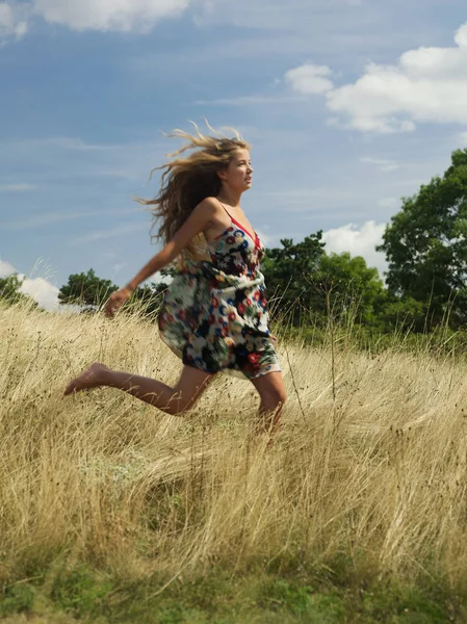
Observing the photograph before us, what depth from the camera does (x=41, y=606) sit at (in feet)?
10.2

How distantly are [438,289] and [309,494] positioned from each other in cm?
2518

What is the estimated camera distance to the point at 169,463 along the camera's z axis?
4180mm

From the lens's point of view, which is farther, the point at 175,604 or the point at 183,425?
the point at 183,425

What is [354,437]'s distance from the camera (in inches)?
211

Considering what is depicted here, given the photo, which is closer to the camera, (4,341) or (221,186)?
(221,186)

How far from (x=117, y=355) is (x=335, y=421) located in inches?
116

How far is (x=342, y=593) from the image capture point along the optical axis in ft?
10.7

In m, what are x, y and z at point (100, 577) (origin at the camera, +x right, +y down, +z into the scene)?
(-0.58, 1.16, 3.27)

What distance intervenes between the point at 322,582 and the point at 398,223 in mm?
28377

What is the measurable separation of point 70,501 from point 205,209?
69.5 inches

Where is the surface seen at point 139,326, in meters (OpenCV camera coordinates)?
(-1.09, 0.16, 8.68)

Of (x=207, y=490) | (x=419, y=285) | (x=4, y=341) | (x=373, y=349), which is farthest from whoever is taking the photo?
(x=419, y=285)

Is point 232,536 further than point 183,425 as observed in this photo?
No

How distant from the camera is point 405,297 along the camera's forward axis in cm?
2906

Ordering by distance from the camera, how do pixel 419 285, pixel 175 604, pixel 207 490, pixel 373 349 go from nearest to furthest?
1. pixel 175 604
2. pixel 207 490
3. pixel 373 349
4. pixel 419 285

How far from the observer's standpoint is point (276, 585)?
3223 millimetres

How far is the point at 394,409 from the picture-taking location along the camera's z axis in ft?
20.1

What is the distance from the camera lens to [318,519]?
144 inches

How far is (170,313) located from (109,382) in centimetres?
56

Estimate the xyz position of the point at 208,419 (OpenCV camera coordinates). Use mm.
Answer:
(-177, 765, 5297)

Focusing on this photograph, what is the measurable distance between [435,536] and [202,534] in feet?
3.76

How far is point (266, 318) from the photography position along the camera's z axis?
4371 mm
